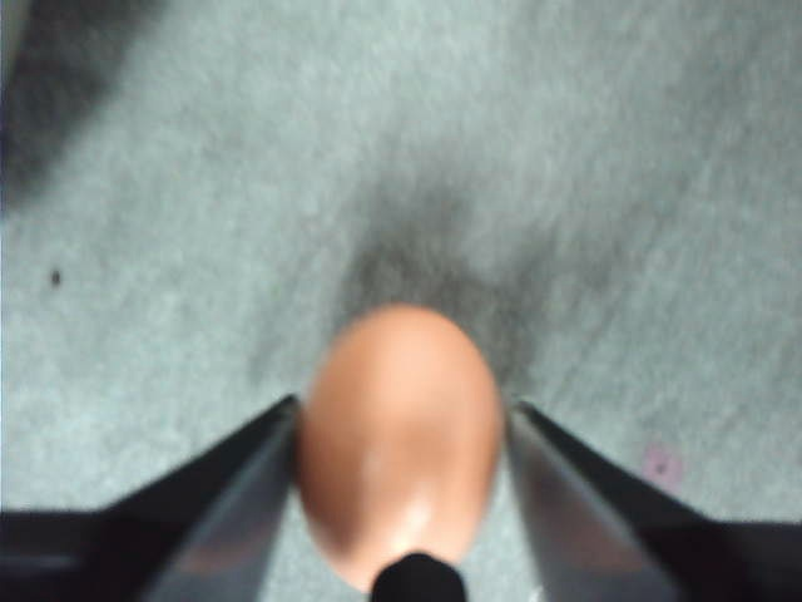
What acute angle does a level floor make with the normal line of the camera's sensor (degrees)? 83
